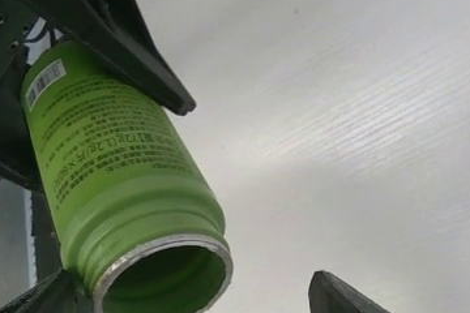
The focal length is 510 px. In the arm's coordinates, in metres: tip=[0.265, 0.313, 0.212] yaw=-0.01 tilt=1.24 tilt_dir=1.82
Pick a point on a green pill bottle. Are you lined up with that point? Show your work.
Green pill bottle: pixel (139, 219)
Where the gripper would land if lowered straight down: (194, 283)
Error right in the picture ~ 0.003 m
Error up in the picture ~ 0.012 m
Picture right, in the arm's axes = (cos(yaw), sin(yaw)) = (cos(-0.01), sin(-0.01)) = (1.000, -0.010)
Picture up, in the arm's axes = (-sin(yaw), cos(yaw)) = (0.010, 1.000)
Move = error right * picture right + error up * picture up = 0.003 * (1.000, -0.010) + 0.012 * (0.010, 1.000) = (0.003, 0.012) m
Goal = tip + move = (0.265, 0.313) + (0.003, 0.012) = (0.268, 0.325) m
Distance to move = sqrt(0.003**2 + 0.012**2) = 0.012 m
Lined up (within 0.02 m)? 0.012 < 0.02, so yes
